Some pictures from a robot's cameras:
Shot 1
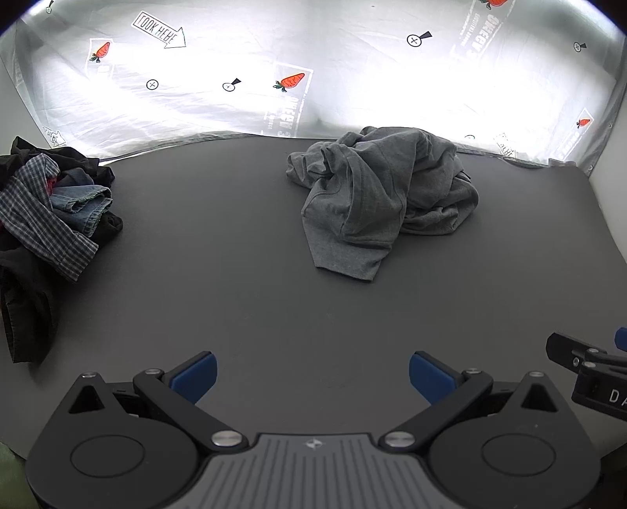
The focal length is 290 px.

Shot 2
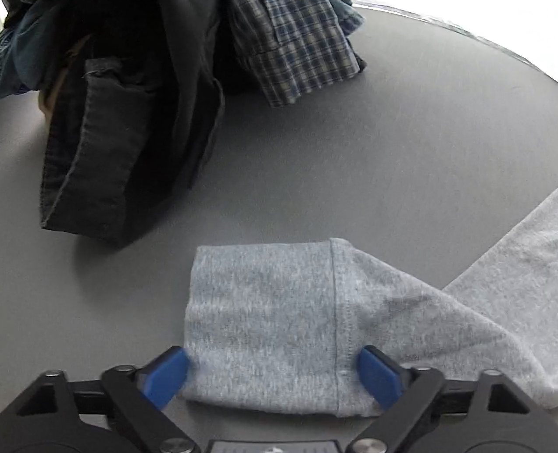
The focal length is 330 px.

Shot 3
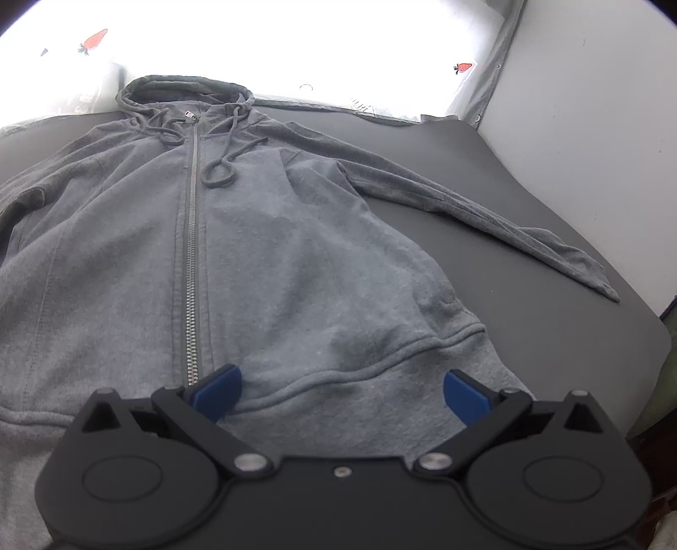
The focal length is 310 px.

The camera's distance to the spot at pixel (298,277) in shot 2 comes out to 0.162 m.
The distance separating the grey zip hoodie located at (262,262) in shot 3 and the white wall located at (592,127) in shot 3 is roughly 0.736 m.
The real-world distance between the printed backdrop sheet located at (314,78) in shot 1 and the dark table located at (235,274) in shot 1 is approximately 0.446 m.
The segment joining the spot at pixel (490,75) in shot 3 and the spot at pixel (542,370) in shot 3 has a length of 0.824 m.
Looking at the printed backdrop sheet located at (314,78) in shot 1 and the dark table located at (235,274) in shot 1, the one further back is the printed backdrop sheet.
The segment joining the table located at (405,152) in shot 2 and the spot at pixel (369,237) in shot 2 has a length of 0.094 m.
